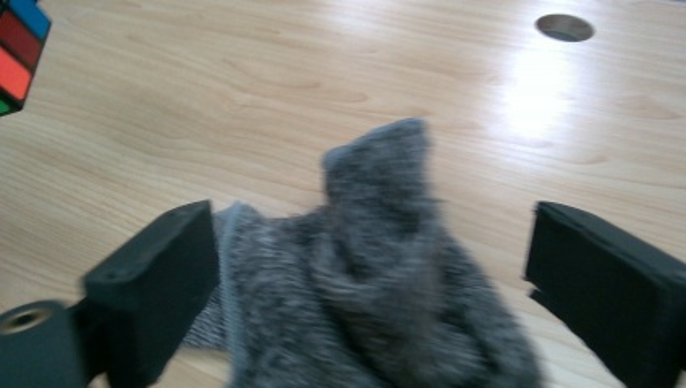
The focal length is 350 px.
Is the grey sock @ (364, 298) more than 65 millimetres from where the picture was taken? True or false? true
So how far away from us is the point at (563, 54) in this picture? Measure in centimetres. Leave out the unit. 29.7
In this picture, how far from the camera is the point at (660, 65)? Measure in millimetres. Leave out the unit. 281
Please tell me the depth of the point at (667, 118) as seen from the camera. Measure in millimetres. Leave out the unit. 245
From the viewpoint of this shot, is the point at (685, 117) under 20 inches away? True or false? true
